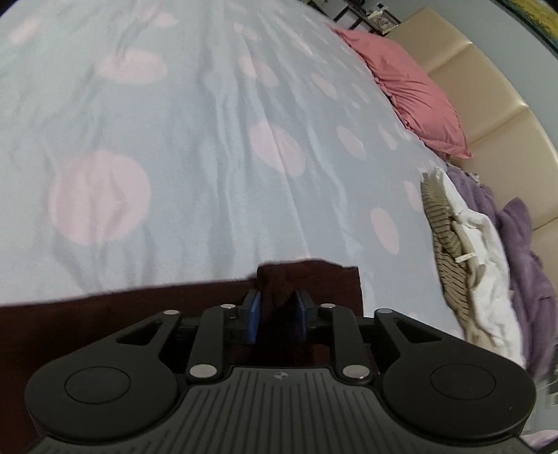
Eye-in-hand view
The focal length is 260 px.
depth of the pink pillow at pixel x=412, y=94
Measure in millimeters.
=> 736 mm
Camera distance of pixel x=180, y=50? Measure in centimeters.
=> 23.0 cm
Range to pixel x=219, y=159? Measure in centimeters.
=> 20.2 cm
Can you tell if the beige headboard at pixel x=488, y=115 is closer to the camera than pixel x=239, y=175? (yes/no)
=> No
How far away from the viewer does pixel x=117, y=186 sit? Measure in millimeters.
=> 141 mm
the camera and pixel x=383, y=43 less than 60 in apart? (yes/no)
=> Yes
